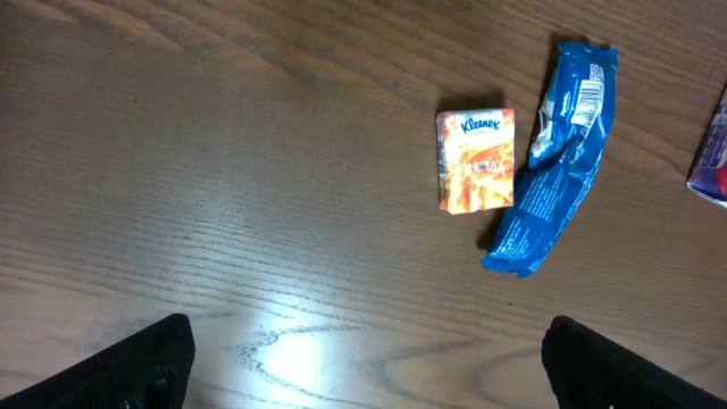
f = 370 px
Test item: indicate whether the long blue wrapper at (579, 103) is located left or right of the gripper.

I'm going with right.

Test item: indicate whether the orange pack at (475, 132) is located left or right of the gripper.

I'm going with right.

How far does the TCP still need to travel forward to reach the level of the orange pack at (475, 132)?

The orange pack at (475, 132): 18.5 centimetres.

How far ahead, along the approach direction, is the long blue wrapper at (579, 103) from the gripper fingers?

About 20.3 centimetres along the axis.

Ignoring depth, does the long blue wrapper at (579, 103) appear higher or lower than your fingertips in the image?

In the image, the long blue wrapper at (579, 103) appears higher than the fingertips.

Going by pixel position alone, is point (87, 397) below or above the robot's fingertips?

In the photo, point (87, 397) is below the robot's fingertips.

